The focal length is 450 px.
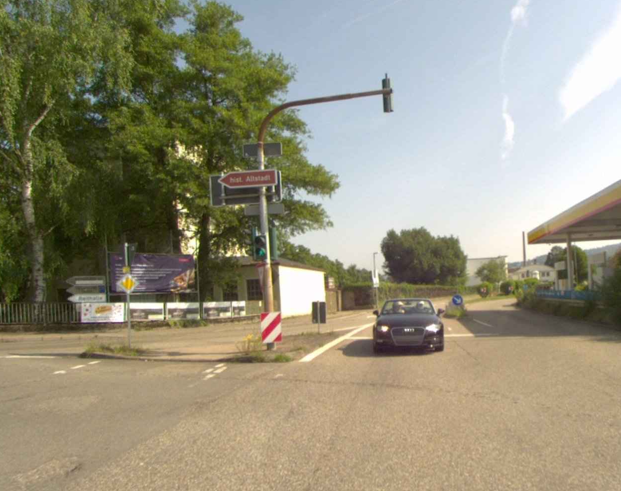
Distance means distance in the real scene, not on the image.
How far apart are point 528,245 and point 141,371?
93.4 ft

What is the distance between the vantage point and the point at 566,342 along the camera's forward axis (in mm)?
12666

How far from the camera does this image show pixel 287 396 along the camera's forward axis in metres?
7.51

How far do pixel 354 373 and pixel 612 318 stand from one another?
471 inches

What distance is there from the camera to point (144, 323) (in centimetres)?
2010

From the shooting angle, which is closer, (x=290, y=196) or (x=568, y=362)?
(x=568, y=362)

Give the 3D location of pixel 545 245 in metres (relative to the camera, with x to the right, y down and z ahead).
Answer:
(17.27, -0.08, 30.71)

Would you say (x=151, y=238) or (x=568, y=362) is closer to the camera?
(x=568, y=362)

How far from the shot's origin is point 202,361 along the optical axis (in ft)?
38.4

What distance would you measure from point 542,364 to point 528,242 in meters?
24.8

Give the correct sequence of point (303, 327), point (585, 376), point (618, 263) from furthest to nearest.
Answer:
point (618, 263), point (303, 327), point (585, 376)

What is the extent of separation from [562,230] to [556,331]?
31.1 ft

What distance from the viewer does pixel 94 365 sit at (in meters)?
11.7

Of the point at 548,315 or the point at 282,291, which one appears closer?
the point at 548,315

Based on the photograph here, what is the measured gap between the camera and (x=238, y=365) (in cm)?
1071

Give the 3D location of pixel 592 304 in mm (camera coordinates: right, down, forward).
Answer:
(12171, 2457, 17446)

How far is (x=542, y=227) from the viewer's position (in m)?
27.0

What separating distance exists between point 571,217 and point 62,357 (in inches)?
858

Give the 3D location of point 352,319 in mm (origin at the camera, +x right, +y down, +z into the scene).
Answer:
(2730, 4549, 27405)

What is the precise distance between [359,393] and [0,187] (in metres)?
17.7

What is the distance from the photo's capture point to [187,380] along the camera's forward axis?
9.45m

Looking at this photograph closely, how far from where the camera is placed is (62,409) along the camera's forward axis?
7.54 meters

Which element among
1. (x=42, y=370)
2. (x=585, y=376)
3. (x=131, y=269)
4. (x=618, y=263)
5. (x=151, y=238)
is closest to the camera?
(x=585, y=376)
